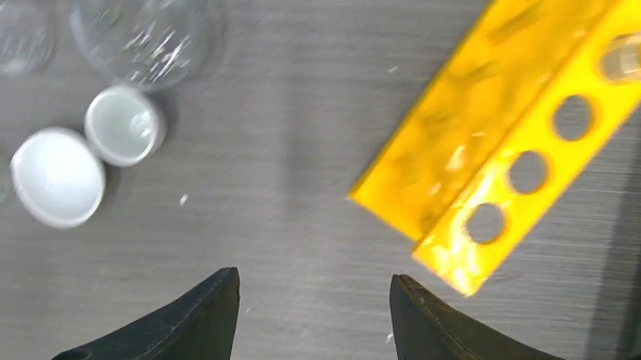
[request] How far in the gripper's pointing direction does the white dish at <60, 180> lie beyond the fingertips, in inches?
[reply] 5.4 in
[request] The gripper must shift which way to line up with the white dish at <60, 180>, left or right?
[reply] left
